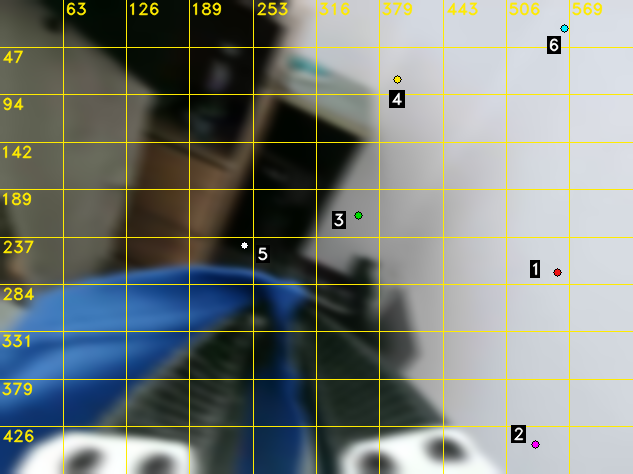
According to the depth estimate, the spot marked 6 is 29.3 in from the camera.
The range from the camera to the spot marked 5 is 45.3 in.
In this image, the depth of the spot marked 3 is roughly 44.2 in.
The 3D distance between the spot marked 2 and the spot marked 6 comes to 25.5 in.
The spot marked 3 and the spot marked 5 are 11.8 in apart.
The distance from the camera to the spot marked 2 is 22.9 in.
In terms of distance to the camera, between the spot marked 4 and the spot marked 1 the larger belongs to the spot marked 4.
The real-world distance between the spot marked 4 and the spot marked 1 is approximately 21.3 in.
